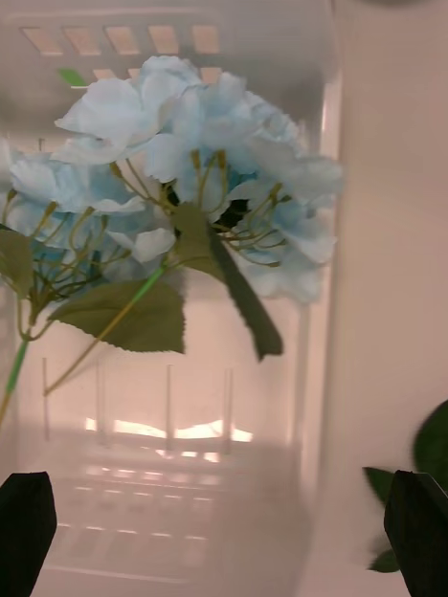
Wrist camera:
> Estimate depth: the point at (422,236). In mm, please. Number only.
290
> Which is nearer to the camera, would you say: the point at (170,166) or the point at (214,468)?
point at (170,166)
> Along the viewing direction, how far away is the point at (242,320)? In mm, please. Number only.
301
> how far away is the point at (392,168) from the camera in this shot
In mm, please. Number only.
286
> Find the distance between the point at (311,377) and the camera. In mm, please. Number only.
281
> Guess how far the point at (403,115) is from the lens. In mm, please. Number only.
281
